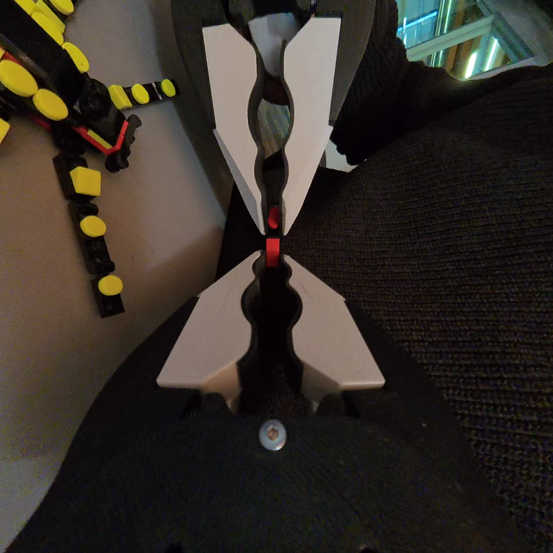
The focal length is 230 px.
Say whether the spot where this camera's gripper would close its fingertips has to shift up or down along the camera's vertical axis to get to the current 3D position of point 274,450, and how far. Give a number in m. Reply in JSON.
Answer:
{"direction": "down", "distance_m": 0.051}

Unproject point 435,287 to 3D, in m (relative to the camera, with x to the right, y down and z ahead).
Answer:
(0.097, 0.007, 0.142)

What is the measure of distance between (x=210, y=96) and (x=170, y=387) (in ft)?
0.43

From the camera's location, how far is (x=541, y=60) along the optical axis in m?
2.04

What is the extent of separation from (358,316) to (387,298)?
7.0cm

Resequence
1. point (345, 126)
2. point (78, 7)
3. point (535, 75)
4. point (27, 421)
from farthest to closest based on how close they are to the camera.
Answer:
1. point (345, 126)
2. point (535, 75)
3. point (78, 7)
4. point (27, 421)

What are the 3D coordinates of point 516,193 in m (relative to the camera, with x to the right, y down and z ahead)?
(0.158, -0.055, 0.153)

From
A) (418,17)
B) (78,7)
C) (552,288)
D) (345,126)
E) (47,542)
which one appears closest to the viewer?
(47,542)

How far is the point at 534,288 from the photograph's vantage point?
0.420 ft

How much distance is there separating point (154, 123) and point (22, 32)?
73 mm

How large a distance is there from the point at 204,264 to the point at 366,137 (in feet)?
0.88

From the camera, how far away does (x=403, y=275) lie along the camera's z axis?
149 mm

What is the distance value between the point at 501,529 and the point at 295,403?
102 millimetres

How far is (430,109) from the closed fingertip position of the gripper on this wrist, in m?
0.26

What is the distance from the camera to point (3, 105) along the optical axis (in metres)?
0.07

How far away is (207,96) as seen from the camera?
11.7 cm

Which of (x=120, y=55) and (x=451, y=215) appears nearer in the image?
(x=120, y=55)

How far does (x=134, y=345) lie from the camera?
111 millimetres

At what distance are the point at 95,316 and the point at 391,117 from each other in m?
0.34

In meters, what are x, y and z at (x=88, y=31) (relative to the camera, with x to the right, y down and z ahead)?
(-0.086, -0.113, 0.106)

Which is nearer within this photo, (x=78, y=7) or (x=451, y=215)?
(x=78, y=7)

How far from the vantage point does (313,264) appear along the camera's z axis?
0.16 m

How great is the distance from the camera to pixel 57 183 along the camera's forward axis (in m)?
0.09

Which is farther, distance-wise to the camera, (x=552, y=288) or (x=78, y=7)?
(x=552, y=288)

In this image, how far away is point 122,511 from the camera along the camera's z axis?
0.04m

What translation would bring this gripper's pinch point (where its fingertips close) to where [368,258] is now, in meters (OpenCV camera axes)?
(0.063, 0.002, 0.006)

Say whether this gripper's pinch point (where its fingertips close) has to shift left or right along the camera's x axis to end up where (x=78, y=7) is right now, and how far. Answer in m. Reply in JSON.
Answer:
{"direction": "left", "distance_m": 0.088}
